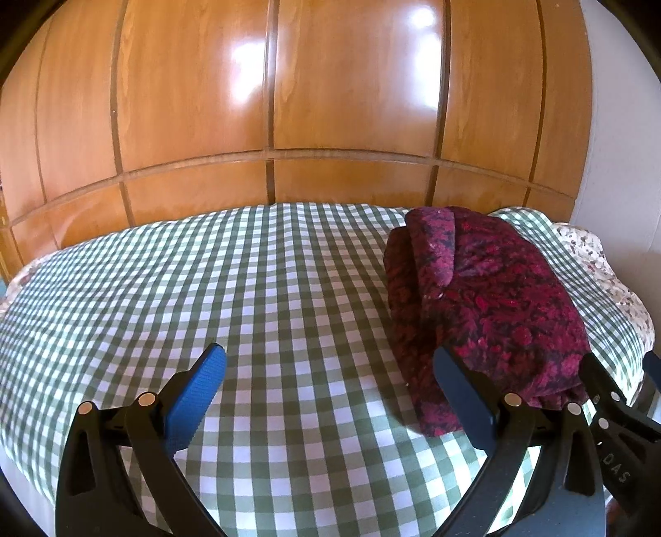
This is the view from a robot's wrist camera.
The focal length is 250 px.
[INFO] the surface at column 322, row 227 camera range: 46.1 centimetres.
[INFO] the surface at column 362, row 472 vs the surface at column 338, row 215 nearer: The surface at column 362, row 472.
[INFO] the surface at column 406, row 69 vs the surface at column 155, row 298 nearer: The surface at column 155, row 298.
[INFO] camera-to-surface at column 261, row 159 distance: 48.2 centimetres.
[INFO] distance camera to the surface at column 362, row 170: 53.4 centimetres.
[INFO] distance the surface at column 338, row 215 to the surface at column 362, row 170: 12.8 centimetres.
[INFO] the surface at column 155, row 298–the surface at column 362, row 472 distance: 32.3 centimetres.
